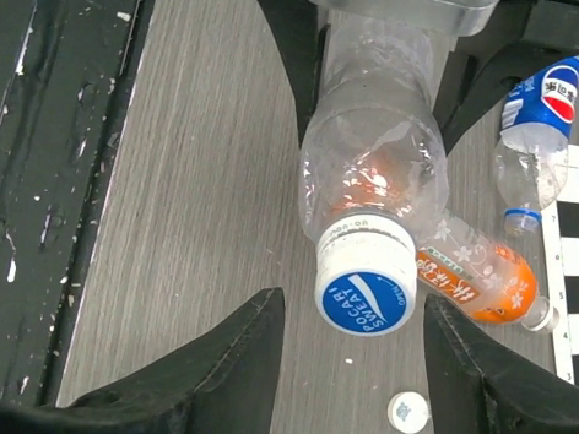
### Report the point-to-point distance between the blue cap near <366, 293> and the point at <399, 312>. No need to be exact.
~12 millimetres.

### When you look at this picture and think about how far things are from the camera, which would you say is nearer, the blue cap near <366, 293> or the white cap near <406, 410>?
The blue cap.

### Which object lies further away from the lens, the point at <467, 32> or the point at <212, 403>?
The point at <467, 32>.

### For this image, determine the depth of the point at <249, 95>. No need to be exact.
~426 millimetres.

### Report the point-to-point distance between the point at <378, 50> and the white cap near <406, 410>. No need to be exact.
~284 millimetres.

